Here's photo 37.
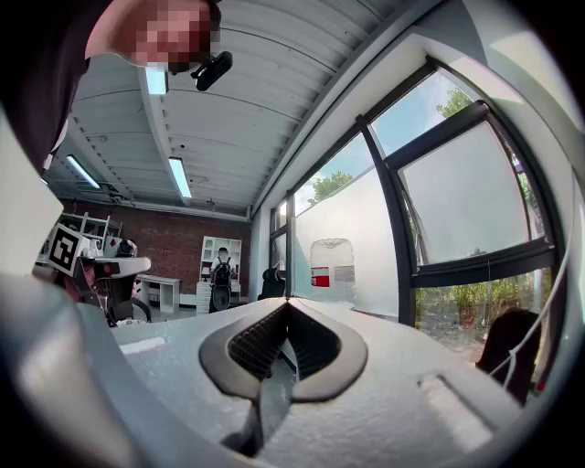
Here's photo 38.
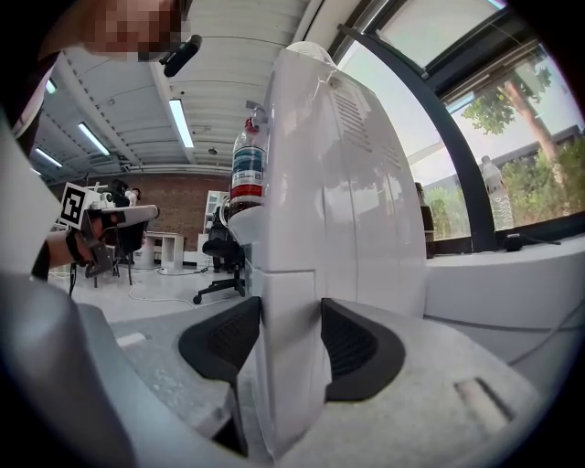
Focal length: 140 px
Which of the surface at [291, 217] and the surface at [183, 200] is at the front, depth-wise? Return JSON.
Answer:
{"value": "surface at [291, 217]"}
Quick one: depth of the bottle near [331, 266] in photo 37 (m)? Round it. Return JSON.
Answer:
{"value_m": 0.6}
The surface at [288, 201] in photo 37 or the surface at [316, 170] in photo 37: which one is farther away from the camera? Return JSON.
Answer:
{"value": "surface at [288, 201] in photo 37"}
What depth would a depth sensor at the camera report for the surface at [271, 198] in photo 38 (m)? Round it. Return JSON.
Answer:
{"value_m": 0.1}
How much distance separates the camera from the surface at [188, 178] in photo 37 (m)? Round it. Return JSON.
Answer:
{"value_m": 2.5}
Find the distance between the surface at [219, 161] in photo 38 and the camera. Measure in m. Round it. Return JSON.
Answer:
{"value_m": 3.5}
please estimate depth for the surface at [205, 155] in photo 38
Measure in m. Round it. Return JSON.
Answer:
{"value_m": 3.1}
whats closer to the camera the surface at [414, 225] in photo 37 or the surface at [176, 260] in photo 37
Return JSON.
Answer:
{"value": "surface at [414, 225] in photo 37"}
